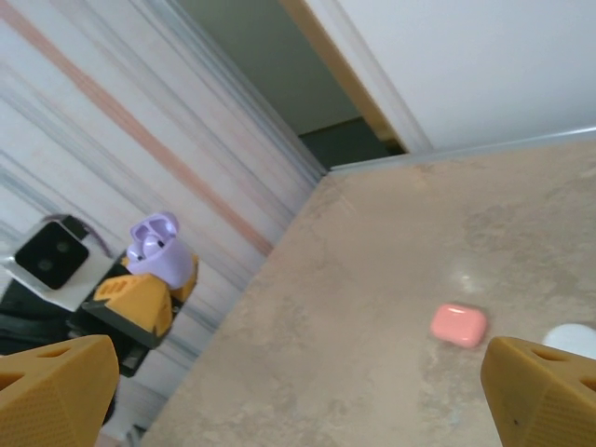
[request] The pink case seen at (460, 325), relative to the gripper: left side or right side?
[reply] Confirmed: right.
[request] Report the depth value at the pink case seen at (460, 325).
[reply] The camera is 409 mm from the pink case seen at (460, 325).
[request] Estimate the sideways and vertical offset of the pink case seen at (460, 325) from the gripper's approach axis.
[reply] The sideways and vertical offset from the gripper's axis to the pink case seen at (460, 325) is 181 mm to the right and 216 mm down.
